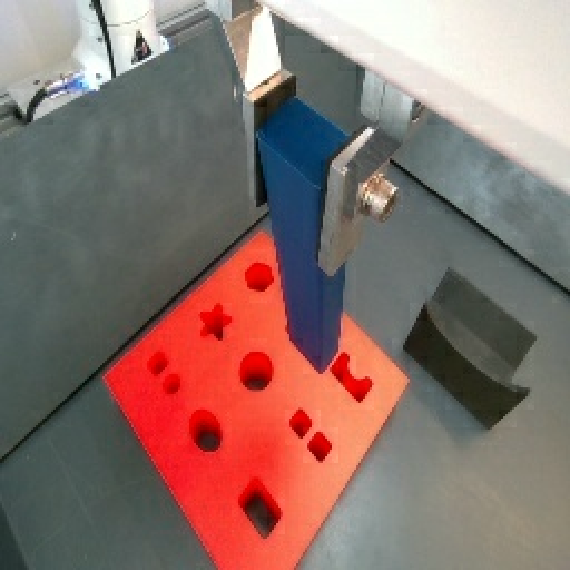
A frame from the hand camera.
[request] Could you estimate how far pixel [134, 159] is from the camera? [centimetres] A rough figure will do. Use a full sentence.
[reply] From the viewpoint of this photo, pixel [134, 159] is 42 cm away.
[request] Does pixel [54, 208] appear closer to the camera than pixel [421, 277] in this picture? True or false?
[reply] True
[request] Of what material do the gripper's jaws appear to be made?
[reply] Metal.
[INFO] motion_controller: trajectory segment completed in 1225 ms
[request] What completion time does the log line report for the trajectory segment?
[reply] The log line reports a completion time of 1225 ms.
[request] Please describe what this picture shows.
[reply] A robotic gripper holds a long blue block above a red board with variously shaped holes, while a dark block with a curved face rests on the grey surface nearby.
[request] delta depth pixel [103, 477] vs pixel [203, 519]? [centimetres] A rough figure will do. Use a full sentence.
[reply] The difference in camera distance, pixel [103, 477] minus pixel [203, 519], is 6 cm.
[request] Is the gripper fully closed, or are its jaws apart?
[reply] Apart, closed around an object.
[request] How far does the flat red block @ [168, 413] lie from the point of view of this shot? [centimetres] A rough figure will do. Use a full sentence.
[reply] The range from the camera to the flat red block @ [168, 413] is 34 cm.
